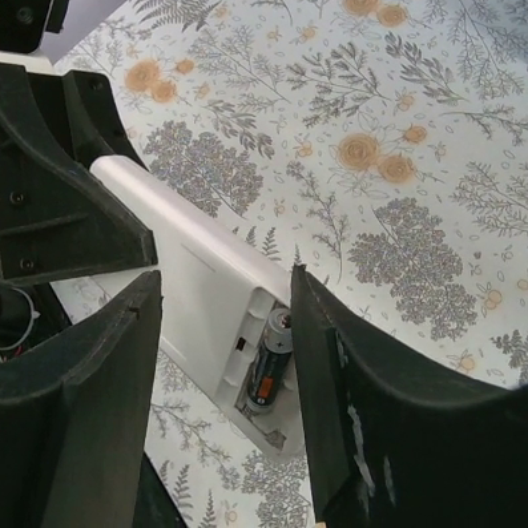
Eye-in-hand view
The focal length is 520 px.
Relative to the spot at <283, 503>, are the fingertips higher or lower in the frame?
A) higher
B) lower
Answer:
A)
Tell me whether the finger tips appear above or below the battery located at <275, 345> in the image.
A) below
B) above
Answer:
B)
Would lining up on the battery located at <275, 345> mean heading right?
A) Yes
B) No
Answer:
A)
